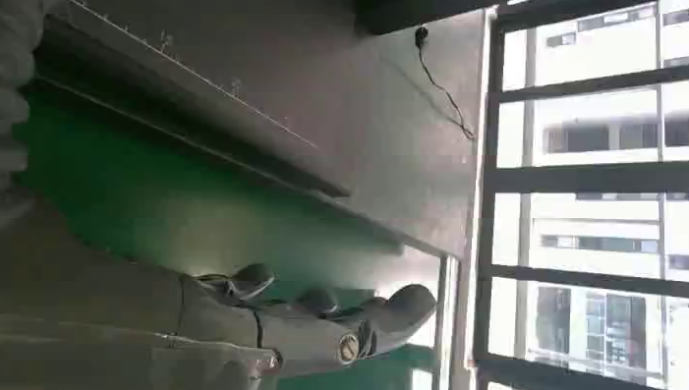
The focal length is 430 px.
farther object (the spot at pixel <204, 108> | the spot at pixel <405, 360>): the spot at pixel <405, 360>
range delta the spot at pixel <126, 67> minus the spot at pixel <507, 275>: -258.2cm
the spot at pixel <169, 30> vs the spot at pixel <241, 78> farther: the spot at pixel <241, 78>
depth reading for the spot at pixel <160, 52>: 21.1cm
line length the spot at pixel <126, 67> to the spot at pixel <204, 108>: 4.8cm
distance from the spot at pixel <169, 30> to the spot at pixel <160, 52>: 1.4cm
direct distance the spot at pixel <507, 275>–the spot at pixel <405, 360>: 242.8cm
